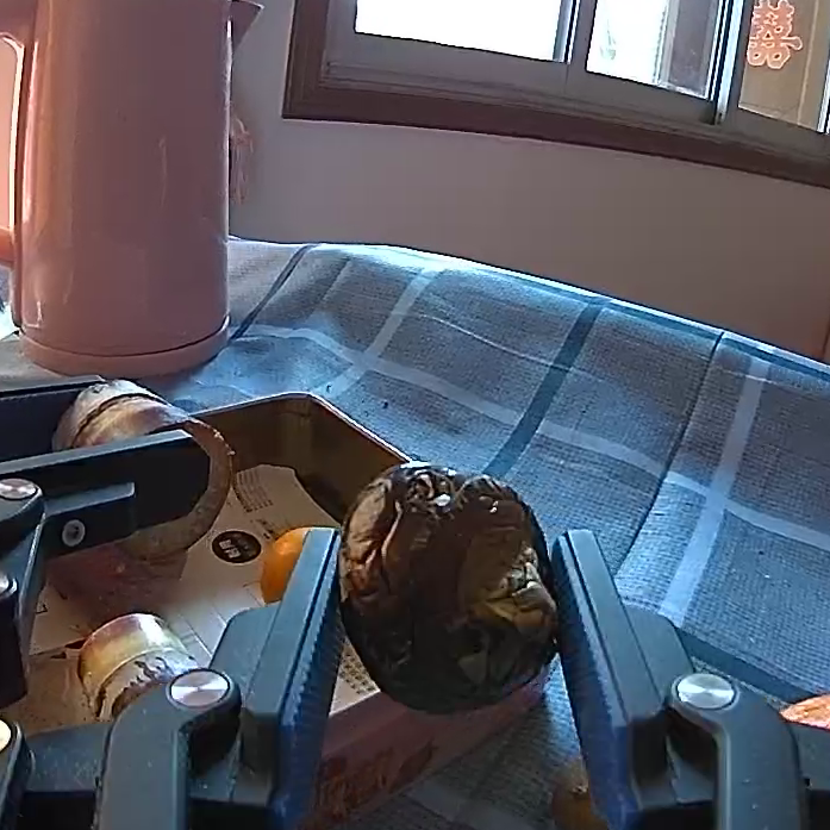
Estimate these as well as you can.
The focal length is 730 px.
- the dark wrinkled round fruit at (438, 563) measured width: 31mm
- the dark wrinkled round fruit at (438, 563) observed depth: 100mm
